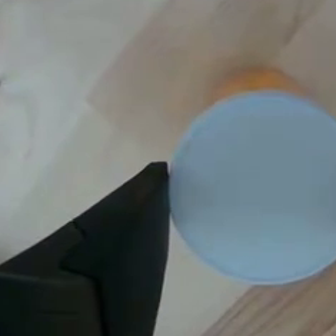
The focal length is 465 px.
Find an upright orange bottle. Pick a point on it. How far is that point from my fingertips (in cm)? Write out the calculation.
Where the fingertips would meet: pixel (262, 184), depth ≈ 11.0 cm
Upright orange bottle: pixel (267, 186), depth ≈ 10.6 cm
Forward = object depth − fingertip depth = 10.6 − 11.0 = -0.4 cm
Right of the fingertips ≈ 0.1 cm
Down from the fingertips ≈ 0.0 cm
Distance = √(forward² + right² + down²) = √((-0.4)² + 0.1² + 0.0²) = 0.4 cm
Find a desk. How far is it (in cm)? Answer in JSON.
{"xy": [14, 28], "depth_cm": 16.8}
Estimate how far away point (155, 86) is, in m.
0.17
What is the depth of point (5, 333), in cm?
4.1
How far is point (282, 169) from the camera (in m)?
0.10
